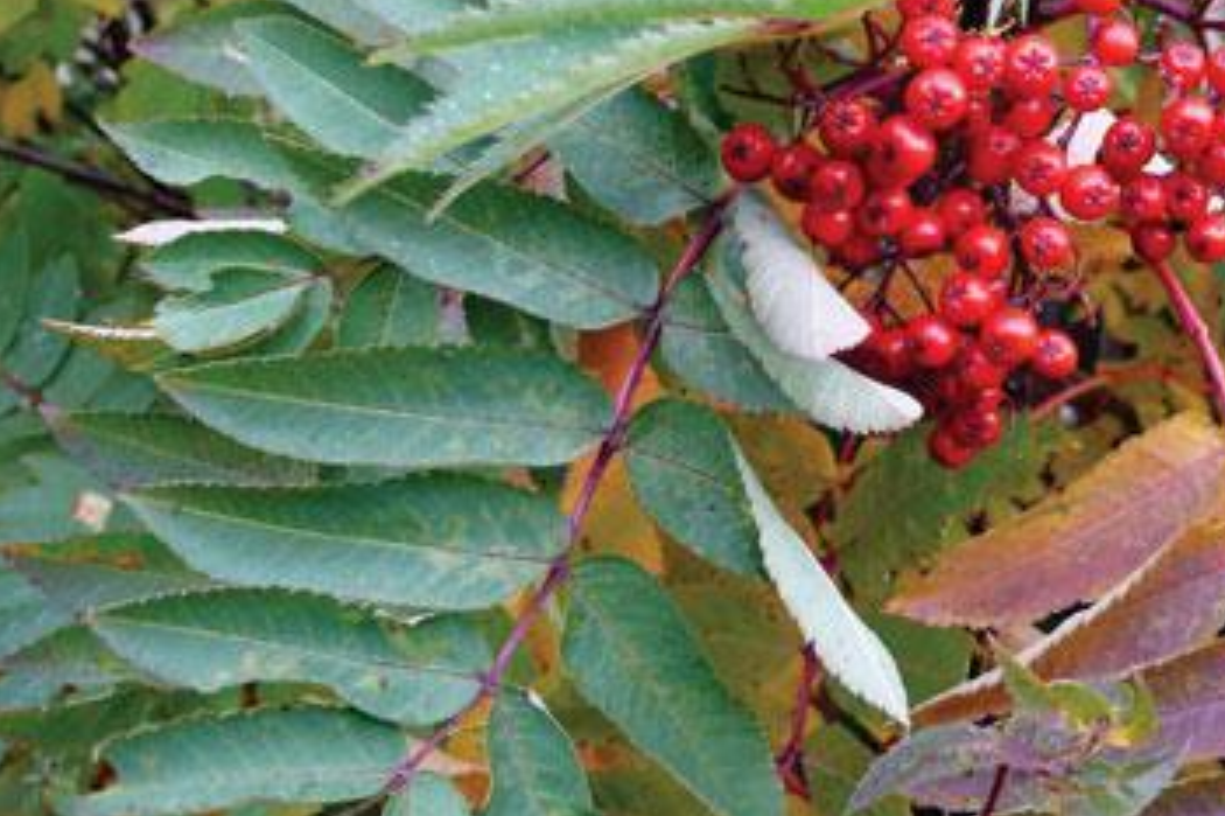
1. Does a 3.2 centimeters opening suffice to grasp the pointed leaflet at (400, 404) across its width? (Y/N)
Y
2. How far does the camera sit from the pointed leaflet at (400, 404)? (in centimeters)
37.4 centimeters
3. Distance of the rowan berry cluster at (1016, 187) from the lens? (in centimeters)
42.3 centimeters
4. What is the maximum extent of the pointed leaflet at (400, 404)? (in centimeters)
6.2 centimeters
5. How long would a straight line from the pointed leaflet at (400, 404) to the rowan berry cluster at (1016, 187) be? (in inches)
4.0 inches
